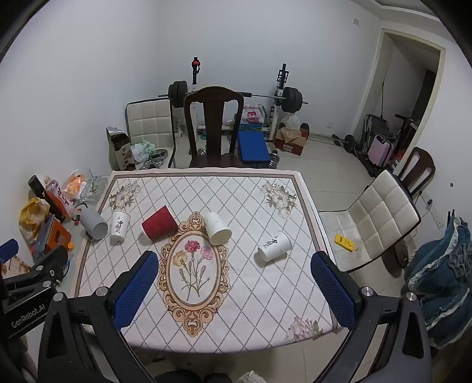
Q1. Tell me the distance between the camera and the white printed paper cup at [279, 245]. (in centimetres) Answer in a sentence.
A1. It's roughly 51.0 centimetres from the lens.

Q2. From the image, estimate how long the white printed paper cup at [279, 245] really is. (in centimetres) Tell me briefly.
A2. 9.8 centimetres or so.

